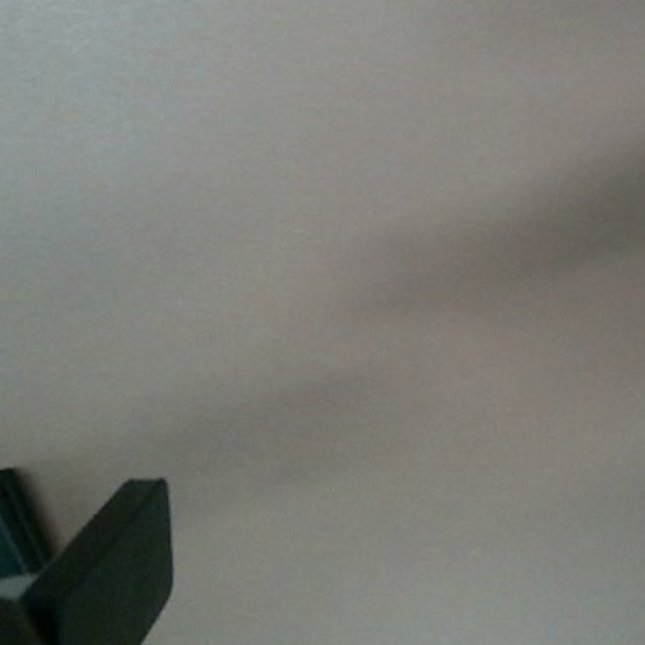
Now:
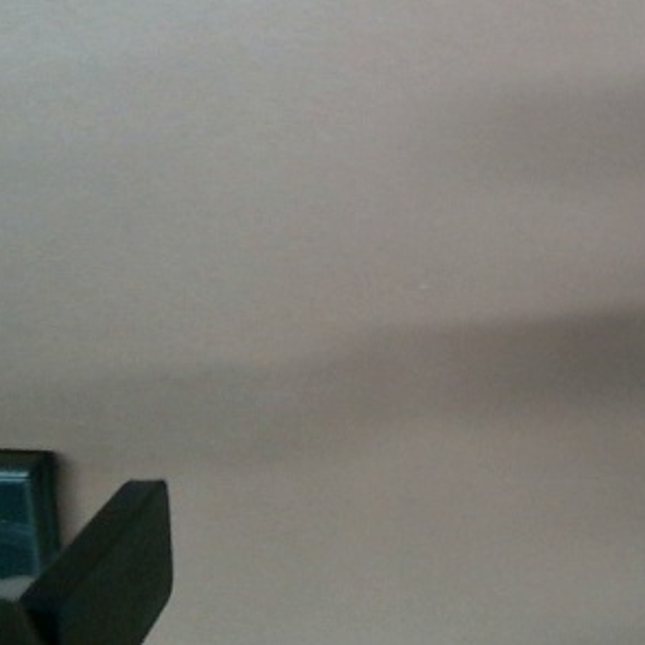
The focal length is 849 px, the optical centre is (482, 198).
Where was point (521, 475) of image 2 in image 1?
[442, 389]
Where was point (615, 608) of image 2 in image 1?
[567, 490]
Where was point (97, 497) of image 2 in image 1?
[62, 501]
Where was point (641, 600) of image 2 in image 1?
[589, 477]
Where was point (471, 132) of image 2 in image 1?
[296, 78]
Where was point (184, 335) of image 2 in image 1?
[91, 336]
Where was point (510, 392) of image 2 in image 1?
[409, 315]
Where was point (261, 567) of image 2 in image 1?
[230, 528]
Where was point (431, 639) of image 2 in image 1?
[406, 556]
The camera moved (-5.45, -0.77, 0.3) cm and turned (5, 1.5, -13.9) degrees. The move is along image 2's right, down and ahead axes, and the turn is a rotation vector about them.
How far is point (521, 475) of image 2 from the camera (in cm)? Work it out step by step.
Match in image 1: (442, 389)
Lens distortion: small
Without the rotation = (442, 389) rotated by (-5, -1.5, 13.9) degrees = (364, 450)
Disparity in x = 364 - 521 = -157 px
Pixels from centre = 364 - 482 = -118 px
Depth = (focal length * move right - pixels from centre * move ahead) / disparity = (849 * (-5.45) - (-118) * 0.3) / (-157) = (-4627.05 - (-35.4)) / (-157) = -4591.65 / (-157) = 29.2 cm
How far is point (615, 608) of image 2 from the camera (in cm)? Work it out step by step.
Match in image 1: (567, 490)
Lens distortion: small
Without the rotation = (567, 490) rotated by (-5, -1.5, 13.9) degrees = (463, 584)
Disparity in x = 463 - 615 = -152 px
Pixels from centre = 463 - 482 = -19 px
Depth = (focal length * move right - pixels from centre * move ahead) / disparity = (849 * (-5.45) - (-19) * 0.3) / (-152) = (-4627.05 - (-5.7)) / (-152) = -4621.35 / (-152) = 30.4 cm
